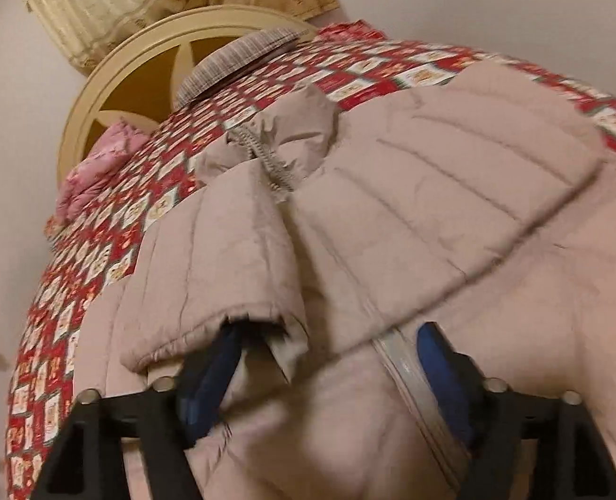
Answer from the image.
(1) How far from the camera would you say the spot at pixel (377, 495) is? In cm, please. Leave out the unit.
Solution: 8.3
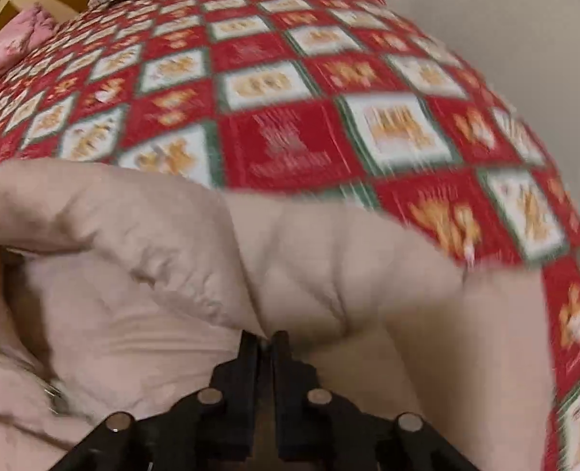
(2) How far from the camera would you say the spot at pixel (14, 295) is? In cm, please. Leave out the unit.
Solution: 13.0
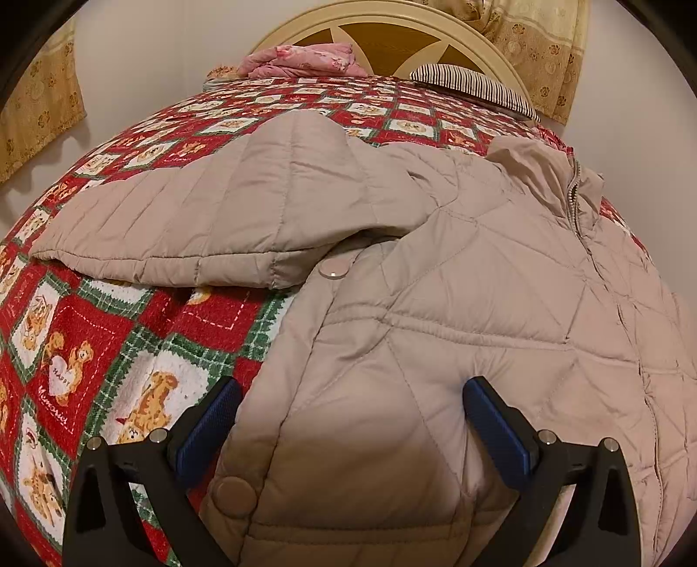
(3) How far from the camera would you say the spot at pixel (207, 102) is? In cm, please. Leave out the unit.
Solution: 56.5
